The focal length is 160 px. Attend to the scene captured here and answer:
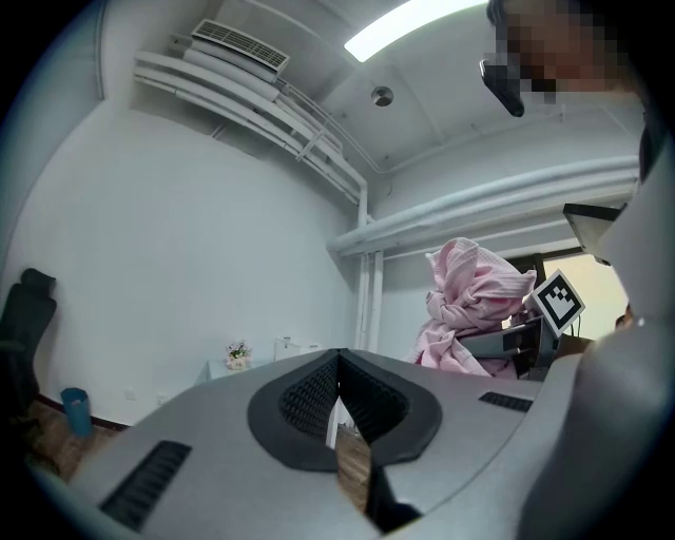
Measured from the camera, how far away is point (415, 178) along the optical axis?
171.0cm

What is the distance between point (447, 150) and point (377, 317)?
87.40 inches

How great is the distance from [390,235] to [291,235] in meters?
1.006

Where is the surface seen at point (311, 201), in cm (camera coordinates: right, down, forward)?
(-33.3, -84.1, 184.0)

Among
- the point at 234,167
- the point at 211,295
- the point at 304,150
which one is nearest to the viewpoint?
the point at 211,295

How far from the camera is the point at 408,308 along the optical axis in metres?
1.540

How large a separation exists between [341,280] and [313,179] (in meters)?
1.366

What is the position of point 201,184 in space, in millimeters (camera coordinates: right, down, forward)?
(-1161, -737, 1003)

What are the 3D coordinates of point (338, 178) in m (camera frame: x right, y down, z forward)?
(-0.011, -1.086, 1.724)

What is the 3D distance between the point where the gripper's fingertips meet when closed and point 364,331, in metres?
1.634

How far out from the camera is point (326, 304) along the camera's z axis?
1796 millimetres

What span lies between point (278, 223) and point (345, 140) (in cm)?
132.2

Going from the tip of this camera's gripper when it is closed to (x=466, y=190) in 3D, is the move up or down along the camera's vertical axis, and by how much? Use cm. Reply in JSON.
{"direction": "up", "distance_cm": 63.1}

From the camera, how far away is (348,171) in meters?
1.643

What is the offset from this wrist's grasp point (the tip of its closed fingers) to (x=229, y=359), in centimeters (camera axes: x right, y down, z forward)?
(-74.5, 54.3, 75.7)

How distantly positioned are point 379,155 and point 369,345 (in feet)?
7.852

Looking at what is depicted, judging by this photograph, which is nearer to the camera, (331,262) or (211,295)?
(211,295)

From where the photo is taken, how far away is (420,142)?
5.186 ft

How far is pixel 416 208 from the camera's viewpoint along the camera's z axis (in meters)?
1.163

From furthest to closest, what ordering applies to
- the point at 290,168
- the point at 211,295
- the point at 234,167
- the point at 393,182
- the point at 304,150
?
the point at 393,182 → the point at 290,168 → the point at 304,150 → the point at 234,167 → the point at 211,295

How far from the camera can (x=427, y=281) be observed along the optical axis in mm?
1486

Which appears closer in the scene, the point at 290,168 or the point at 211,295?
the point at 211,295

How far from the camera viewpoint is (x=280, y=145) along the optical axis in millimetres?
1299

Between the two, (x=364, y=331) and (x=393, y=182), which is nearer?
(x=364, y=331)

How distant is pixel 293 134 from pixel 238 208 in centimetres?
93.7

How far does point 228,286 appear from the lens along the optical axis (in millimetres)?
1115

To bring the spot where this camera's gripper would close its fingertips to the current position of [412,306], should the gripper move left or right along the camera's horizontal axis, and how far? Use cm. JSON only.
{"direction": "right", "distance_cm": 74.5}
